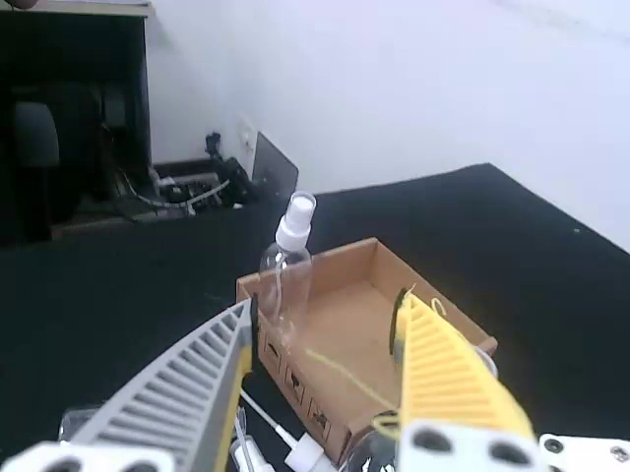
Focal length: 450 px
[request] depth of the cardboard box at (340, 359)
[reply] 0.395 meters
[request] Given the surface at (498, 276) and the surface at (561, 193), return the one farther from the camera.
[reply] the surface at (561, 193)
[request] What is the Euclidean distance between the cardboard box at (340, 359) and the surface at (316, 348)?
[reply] 0.023 meters
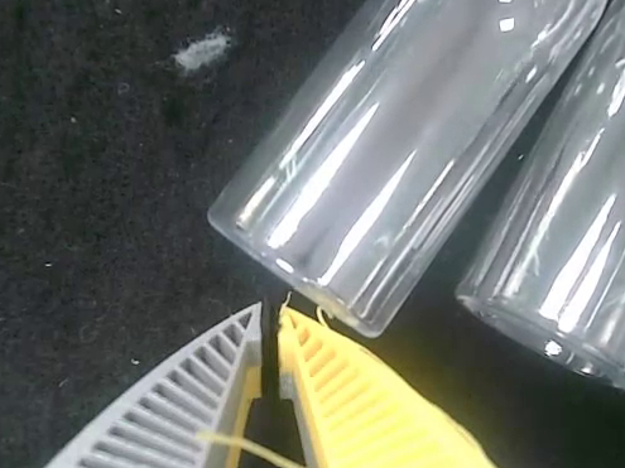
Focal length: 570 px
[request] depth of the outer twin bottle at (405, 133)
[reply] 0.127 meters
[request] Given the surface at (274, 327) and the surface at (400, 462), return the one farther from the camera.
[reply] the surface at (274, 327)
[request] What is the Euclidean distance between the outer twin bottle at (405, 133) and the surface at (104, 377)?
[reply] 0.089 meters
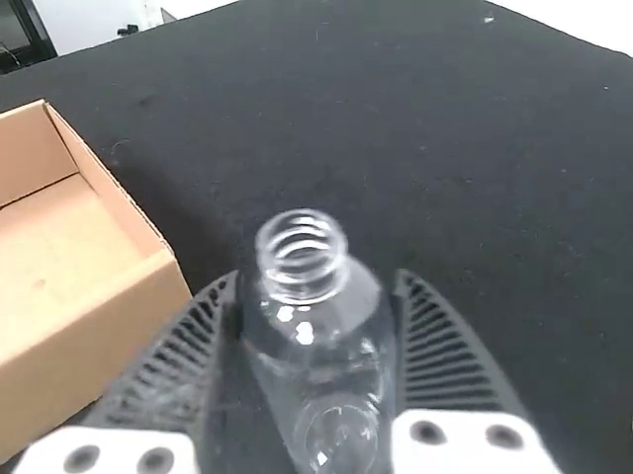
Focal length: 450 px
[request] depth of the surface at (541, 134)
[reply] 0.278 meters
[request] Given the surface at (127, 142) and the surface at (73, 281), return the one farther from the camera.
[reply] the surface at (127, 142)
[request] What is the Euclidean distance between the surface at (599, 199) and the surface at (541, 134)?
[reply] 0.057 meters
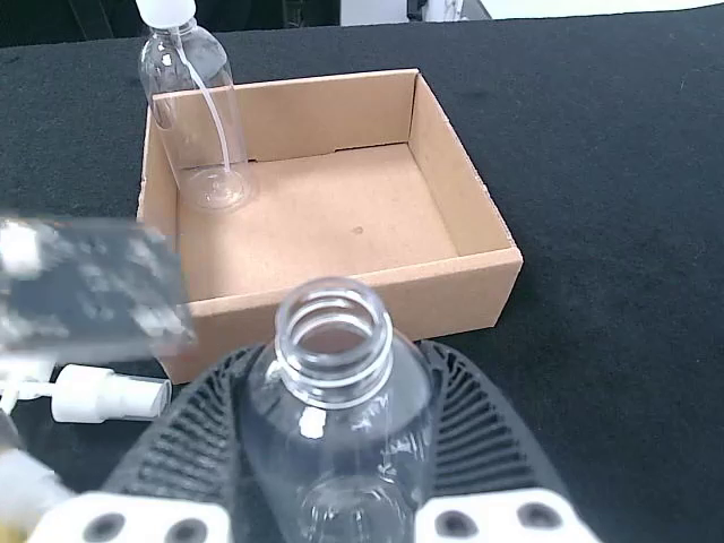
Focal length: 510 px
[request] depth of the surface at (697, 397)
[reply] 0.219 meters
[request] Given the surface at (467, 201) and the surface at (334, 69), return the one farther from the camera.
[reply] the surface at (334, 69)
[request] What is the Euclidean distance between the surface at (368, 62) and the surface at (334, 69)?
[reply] 0.024 meters
